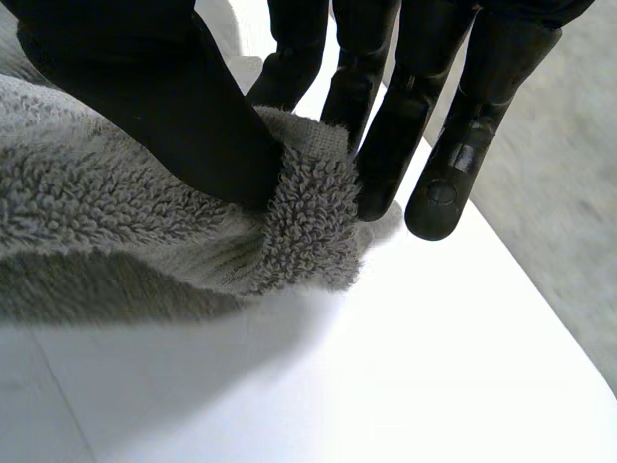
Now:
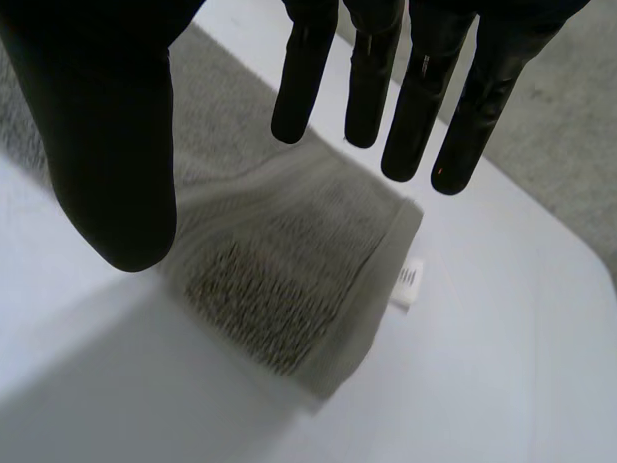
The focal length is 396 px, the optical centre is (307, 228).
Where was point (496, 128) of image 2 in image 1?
[533, 231]
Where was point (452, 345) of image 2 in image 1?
out of view
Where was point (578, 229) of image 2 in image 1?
[600, 362]
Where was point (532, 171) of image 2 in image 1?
[562, 286]
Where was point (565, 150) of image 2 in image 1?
[604, 275]
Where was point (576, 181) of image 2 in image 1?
[609, 310]
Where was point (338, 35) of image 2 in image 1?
hidden
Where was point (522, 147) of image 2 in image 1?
[557, 258]
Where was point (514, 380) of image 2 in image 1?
out of view
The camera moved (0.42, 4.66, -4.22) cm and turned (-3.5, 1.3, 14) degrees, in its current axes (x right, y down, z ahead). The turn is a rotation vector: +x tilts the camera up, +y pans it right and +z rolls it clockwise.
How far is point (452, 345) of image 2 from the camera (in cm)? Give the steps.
Same point in image 1: out of view, so can't triangulate
Estimated depth ≈ 25.0 cm
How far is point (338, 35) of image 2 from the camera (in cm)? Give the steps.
Same point in image 1: hidden, so can't triangulate
Estimated depth ≈ 62.1 cm
